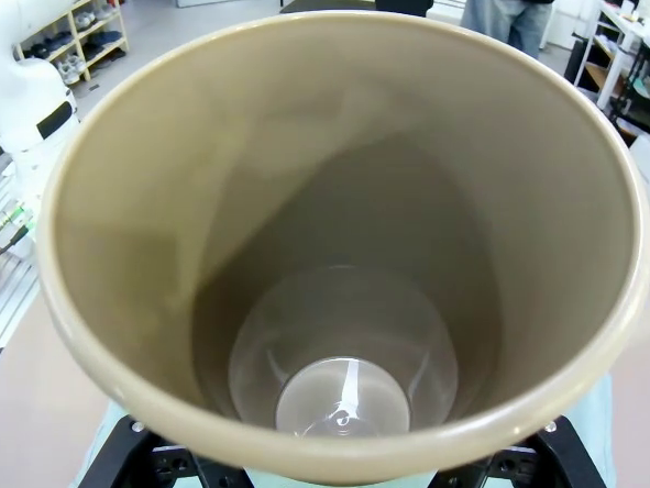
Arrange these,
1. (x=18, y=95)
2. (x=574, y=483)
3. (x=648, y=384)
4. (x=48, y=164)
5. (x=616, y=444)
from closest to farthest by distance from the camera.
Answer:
(x=574, y=483) < (x=616, y=444) < (x=648, y=384) < (x=18, y=95) < (x=48, y=164)

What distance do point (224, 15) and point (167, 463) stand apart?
379.2cm

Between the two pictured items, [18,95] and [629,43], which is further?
[629,43]

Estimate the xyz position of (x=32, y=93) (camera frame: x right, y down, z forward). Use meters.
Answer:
(-0.351, -0.179, 0.362)

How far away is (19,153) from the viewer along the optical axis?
1.279 feet

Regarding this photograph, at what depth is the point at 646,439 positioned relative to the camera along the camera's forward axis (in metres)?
0.202

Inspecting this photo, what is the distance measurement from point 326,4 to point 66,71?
2.265m

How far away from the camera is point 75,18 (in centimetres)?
213.2

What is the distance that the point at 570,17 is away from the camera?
257.9cm

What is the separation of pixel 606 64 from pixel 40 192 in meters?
3.074

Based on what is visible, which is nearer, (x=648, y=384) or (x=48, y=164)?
(x=648, y=384)

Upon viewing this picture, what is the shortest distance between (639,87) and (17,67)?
2.590m

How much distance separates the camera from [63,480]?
0.641 feet

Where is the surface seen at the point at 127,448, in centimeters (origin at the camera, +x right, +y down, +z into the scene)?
(-4.8, 4.9, 7.9)

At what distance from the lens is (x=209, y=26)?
2945mm

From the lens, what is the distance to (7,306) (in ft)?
1.444

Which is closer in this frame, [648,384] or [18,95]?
[648,384]

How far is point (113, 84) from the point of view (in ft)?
7.753

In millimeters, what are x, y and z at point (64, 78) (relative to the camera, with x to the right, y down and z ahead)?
(-1803, -1137, 2172)

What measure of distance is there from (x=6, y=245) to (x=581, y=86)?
318.7cm

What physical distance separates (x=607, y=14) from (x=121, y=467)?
117.91 inches

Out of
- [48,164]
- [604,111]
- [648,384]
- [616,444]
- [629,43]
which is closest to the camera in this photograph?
[616,444]

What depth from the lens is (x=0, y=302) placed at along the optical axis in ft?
1.454
